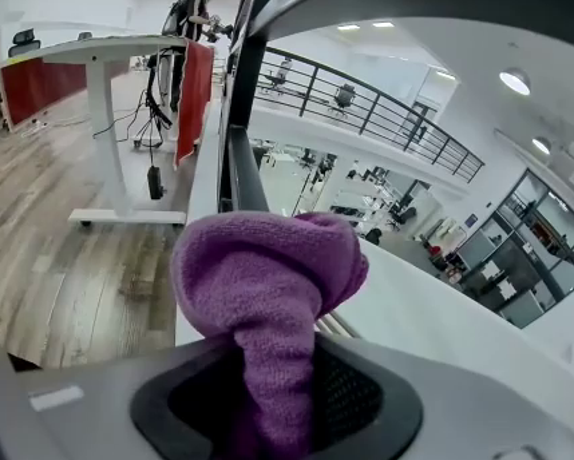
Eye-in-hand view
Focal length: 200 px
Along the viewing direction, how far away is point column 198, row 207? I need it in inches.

35.6 in from the camera.

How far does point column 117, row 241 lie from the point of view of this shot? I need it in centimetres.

71.5 cm or so.

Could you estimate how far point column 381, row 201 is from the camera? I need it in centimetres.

Its depth is about 516.6 cm.

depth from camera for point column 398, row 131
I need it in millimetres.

Point column 398, row 131 sits about 4020 mm away.

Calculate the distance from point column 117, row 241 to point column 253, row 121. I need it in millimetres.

Approximately 2602 mm.

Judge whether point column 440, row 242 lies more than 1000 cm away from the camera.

no

